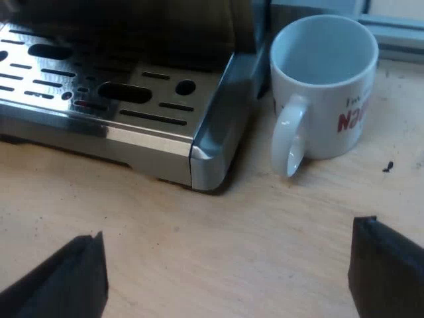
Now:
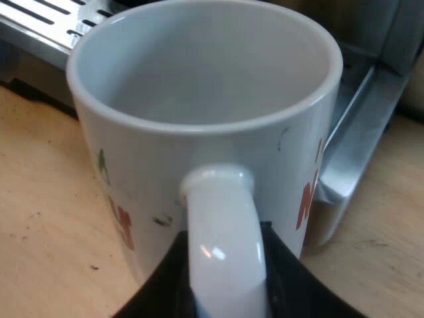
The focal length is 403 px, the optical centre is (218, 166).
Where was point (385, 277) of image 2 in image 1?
[269, 193]
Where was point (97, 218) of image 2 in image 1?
[81, 210]
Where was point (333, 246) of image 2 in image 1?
[235, 183]
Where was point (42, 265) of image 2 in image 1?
[54, 248]
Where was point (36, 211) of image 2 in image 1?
[41, 217]
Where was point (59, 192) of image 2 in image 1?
[53, 200]
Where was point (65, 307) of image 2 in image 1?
hidden
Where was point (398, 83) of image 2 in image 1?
[254, 59]
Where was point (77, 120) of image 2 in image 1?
[52, 149]
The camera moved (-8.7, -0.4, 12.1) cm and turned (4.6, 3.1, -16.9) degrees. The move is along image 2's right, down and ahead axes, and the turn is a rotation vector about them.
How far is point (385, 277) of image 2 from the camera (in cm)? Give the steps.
In image 1: (269, 193)
Lens distortion: small
With the camera's turn undone = (269, 193) rotated by (-4.6, -3.1, 16.9) degrees = (233, 236)
Shift in x = 233 - 385 = -152 px
Pixels from centre = 233 - 218 = 15 px
Depth = (focal length * move right - pixels from centre * move ahead) / shift = (403 * (-8.7) - 15 * 12.1) / (-152) = (-3506.1 - 181.5) / (-152) = -3687.6 / (-152) = 24.3 cm
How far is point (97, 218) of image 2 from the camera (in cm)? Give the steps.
In image 1: (81, 210)
Lens distortion: small
With the camera's turn undone = (81, 210) rotated by (-4.6, -3.1, 16.9) degrees = (43, 197)
Shift in x = 43 - 97 = -54 px
Pixels from centre = 43 - 218 = -175 px
Depth = (focal length * move right - pixels from centre * move ahead) / shift = (403 * (-8.7) - (-175) * 12.1) / (-54) = (-3506.1 - (-2117.5)) / (-54) = -1388.6 / (-54) = 25.7 cm
